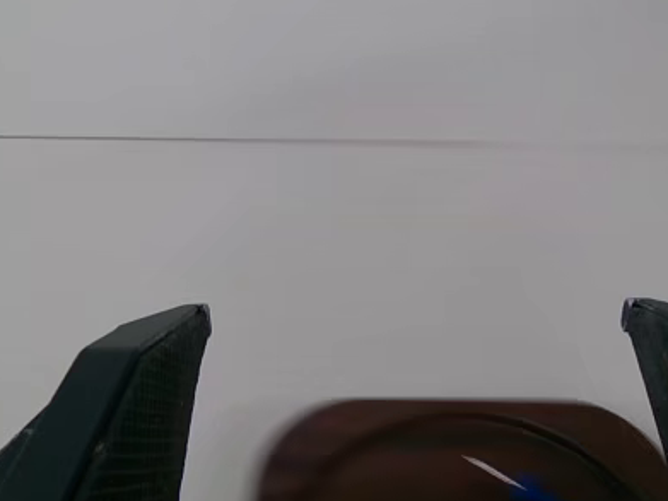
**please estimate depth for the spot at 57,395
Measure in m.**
0.069 metres.

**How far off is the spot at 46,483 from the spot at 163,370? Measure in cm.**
2.2 centimetres.

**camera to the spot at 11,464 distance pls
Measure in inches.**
2.4 inches.

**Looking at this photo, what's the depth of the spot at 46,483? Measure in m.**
0.060 metres.

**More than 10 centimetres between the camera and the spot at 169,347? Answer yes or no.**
No.

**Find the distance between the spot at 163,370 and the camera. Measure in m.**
0.080 metres.

